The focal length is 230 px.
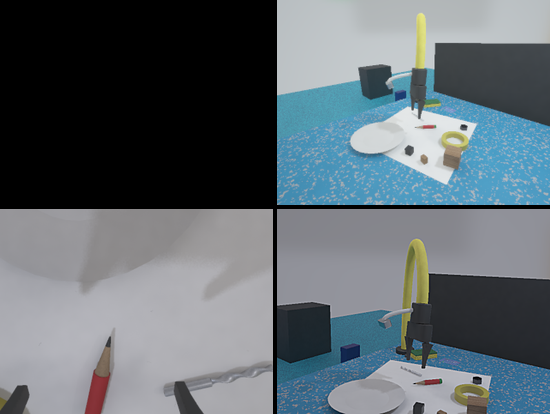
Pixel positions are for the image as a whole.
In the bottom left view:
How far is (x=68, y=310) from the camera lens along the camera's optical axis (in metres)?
0.226

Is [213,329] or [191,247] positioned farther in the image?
[213,329]

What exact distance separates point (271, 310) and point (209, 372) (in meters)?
0.086

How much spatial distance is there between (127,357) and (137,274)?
8.7 cm

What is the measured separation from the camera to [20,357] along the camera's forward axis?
0.241 metres

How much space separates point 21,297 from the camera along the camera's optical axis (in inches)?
8.68

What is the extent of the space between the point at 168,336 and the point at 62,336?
0.109 m

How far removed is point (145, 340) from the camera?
0.238 m

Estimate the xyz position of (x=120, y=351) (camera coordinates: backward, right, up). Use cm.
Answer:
(-24.1, -1.7, -4.2)

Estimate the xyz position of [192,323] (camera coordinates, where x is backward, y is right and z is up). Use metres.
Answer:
(-0.233, 0.055, -0.012)

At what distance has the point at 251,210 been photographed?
20.3cm

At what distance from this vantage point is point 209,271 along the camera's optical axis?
21.8cm

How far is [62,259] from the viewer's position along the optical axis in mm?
197

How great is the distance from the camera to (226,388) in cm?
25.8

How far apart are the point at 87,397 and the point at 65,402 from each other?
27mm
